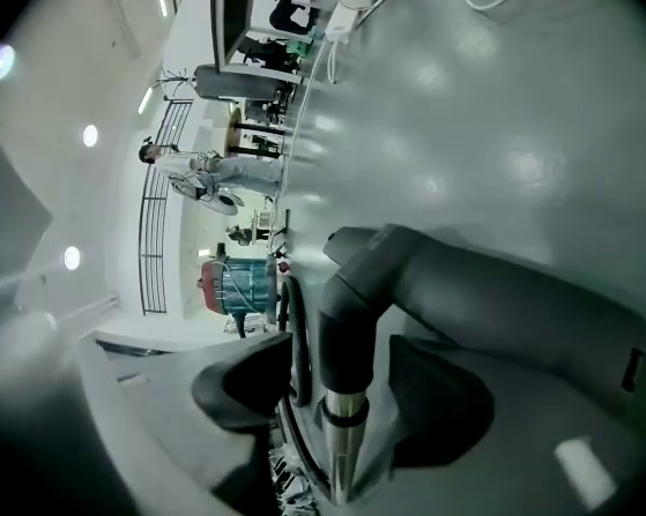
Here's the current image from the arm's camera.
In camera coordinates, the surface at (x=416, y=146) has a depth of 129 millimeters.
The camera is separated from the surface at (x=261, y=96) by 2761 millimeters.
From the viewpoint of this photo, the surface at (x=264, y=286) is 859 millimeters away.
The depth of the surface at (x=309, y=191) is 515 millimeters.
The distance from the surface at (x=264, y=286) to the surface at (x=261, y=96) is 4121 millimeters.
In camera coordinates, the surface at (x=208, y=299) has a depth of 810 millimeters.
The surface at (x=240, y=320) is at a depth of 939 millimeters.
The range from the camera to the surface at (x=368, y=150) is 206 millimeters.
